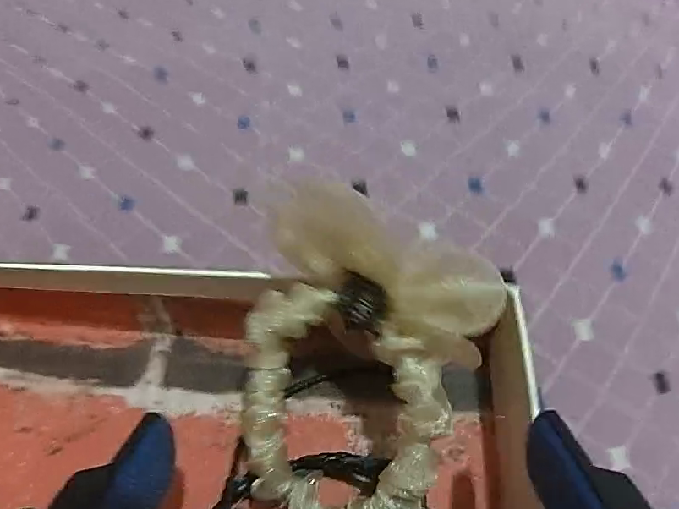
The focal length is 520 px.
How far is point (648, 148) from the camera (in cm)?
24.3
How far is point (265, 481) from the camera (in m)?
0.140
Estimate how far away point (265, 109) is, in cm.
25.6
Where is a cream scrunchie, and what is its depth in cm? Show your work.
Position in the image: (446, 296)
Edges: (246, 337), (451, 418)
Size in the image = sqrt((451 - 246)**2 + (418 - 337)**2) = 220 px
Actual size ~ 6.1 cm
Depth = focal length * actual size / size in the image = 520 * 6.1 / 220 = 14.4 cm
